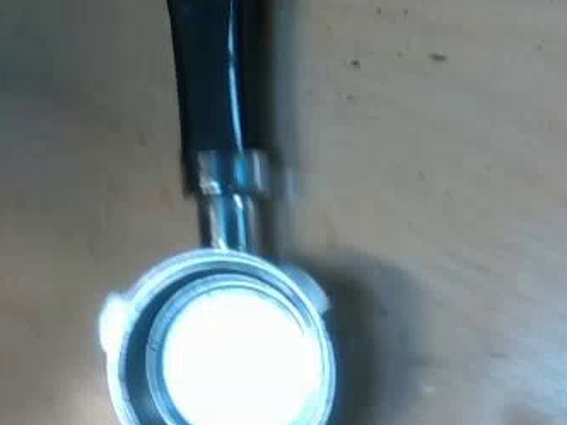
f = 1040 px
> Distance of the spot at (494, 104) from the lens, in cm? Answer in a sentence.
In this image, the depth of the spot at (494, 104) is roughly 29.3 cm.
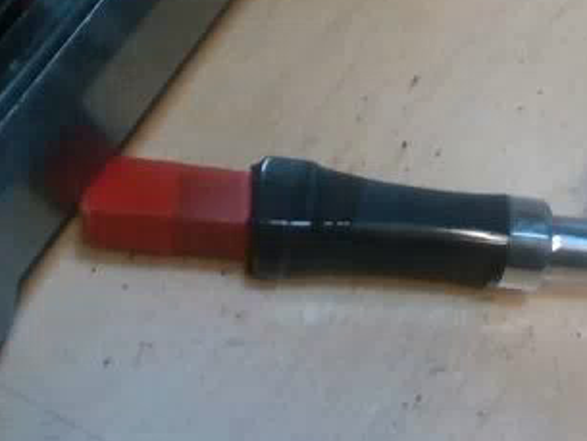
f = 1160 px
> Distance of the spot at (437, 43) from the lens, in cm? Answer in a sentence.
In this image, the depth of the spot at (437, 43) is roughly 38.1 cm.
